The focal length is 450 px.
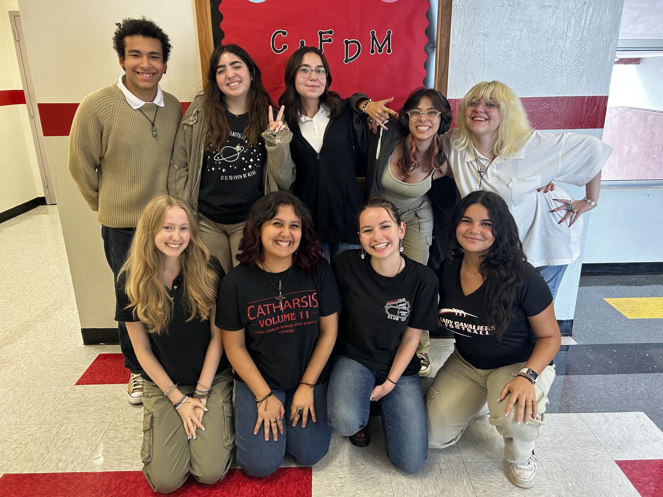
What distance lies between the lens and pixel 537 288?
1758 millimetres

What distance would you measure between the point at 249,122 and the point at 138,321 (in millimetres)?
975

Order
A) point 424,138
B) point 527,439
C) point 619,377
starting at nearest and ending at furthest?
point 527,439 → point 424,138 → point 619,377

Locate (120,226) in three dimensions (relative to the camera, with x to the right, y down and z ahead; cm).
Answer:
(-97, -10, 209)

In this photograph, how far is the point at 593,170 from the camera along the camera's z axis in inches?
84.3

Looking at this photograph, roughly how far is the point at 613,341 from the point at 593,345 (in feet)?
0.48

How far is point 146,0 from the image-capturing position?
7.37 feet

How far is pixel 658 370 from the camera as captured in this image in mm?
2467

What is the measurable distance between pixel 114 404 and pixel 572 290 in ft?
8.72

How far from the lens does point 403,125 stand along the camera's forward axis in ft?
6.90

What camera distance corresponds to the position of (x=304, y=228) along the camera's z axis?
1.78 m

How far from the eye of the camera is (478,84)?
2025 mm

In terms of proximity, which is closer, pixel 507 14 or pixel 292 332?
pixel 292 332

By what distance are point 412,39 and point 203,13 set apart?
1.05 meters

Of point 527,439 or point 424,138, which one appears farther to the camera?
point 424,138

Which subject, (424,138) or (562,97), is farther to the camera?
(562,97)

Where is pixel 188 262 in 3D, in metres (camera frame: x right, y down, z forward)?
(-0.56, 0.05, 1.79)

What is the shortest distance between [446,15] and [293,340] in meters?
1.79

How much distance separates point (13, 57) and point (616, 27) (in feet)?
20.9

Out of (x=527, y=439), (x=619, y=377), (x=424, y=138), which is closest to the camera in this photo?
(x=527, y=439)

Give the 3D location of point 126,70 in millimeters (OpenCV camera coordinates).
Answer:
(-912, -793, 2023)

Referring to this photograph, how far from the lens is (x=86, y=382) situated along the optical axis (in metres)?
2.40

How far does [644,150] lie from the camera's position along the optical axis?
366cm
